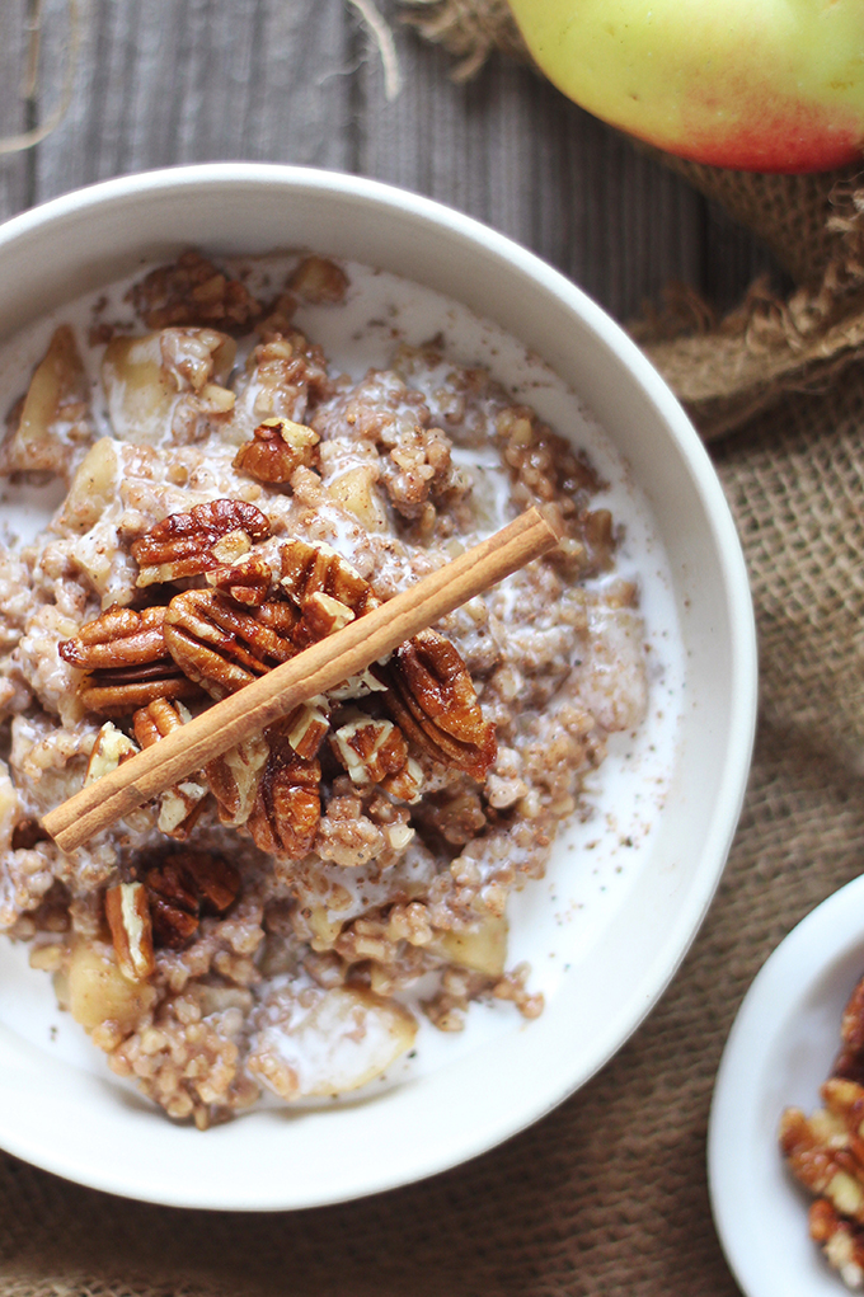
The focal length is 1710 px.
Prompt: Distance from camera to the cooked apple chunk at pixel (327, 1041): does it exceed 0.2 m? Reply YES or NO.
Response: YES

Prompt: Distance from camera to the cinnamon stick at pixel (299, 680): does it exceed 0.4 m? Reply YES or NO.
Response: NO

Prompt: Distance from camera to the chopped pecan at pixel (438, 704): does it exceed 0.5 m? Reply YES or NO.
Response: NO

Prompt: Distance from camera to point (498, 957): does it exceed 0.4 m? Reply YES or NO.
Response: NO

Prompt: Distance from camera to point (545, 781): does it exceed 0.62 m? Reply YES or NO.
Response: NO

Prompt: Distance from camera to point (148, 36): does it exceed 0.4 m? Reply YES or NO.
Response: NO

